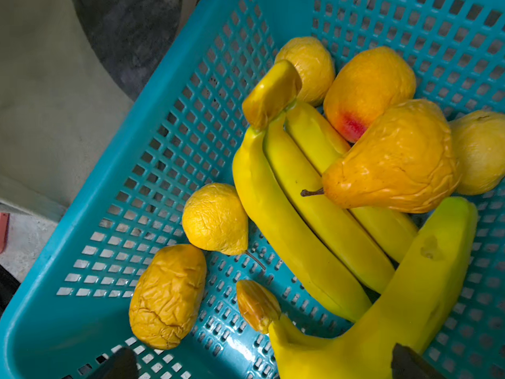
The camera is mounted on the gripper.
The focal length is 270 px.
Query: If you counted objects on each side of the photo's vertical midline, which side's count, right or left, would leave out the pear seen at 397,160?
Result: left
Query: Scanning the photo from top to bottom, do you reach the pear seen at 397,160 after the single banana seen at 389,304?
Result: no
